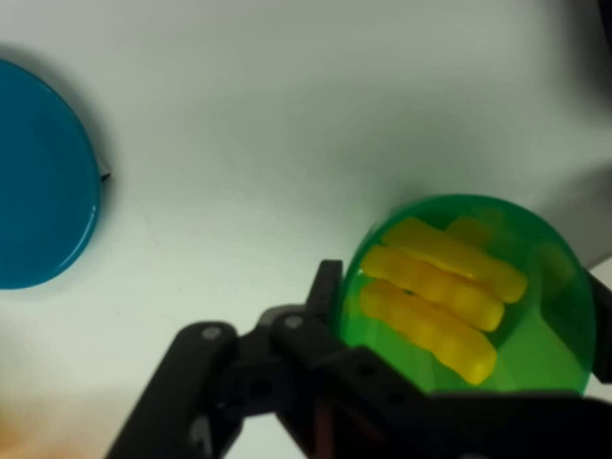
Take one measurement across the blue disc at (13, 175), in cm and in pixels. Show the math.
True size ≈ 9.5 cm
Opposite edges: (13, 64), (13, 289)
Size in pixels = 289 - 64 = 225 px
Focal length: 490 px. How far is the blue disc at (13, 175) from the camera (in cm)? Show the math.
Distance from the camera = focal length · true size / size in pixels = 490 · 9.5 / 225 = 20.7 cm
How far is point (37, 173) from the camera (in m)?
0.207
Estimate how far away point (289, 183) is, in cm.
20.8
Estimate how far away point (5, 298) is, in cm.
22.6
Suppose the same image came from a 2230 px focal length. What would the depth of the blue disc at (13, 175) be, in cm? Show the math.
Distance from the camera = focal length · true size / size in pixels = 2230 · 9.5 / 225 = 94.2 cm
